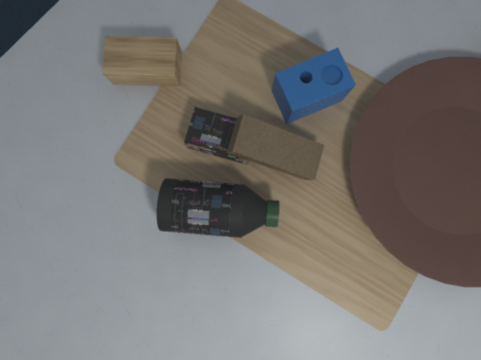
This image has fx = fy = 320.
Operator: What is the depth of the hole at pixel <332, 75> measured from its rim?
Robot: 0.2 inches.
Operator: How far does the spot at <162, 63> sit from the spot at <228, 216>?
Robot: 7.7 inches.
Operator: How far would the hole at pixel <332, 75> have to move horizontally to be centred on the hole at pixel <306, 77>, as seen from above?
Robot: 1.1 inches.
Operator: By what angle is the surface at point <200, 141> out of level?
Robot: 0 deg.
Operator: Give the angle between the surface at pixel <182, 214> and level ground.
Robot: 17 deg.
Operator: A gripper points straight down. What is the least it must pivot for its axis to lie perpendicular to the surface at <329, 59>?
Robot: 1 deg.
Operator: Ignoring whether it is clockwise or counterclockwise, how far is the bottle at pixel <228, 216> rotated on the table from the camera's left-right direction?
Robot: 5 deg.
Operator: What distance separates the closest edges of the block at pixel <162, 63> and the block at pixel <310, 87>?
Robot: 4.5 inches.
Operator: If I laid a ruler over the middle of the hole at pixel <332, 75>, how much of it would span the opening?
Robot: 0.9 inches.
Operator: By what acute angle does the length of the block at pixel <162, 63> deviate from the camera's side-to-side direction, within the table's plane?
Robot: 2 deg.
